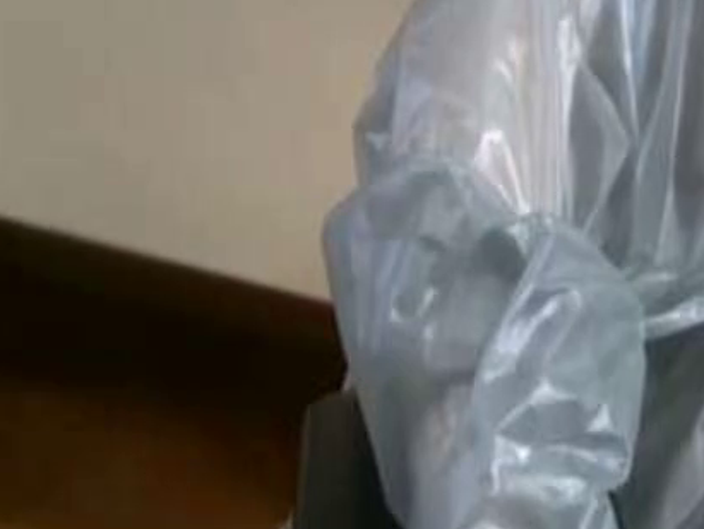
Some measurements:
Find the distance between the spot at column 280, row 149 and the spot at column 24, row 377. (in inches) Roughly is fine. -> Roughly 13 inches.
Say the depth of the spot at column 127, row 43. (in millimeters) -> Roughly 290 millimeters.
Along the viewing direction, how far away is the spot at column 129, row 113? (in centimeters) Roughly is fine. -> Roughly 30 centimeters.
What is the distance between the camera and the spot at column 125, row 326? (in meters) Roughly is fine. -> Roughly 0.65 meters.
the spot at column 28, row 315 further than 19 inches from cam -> Yes.
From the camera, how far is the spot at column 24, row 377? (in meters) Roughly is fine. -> Roughly 0.57 meters.
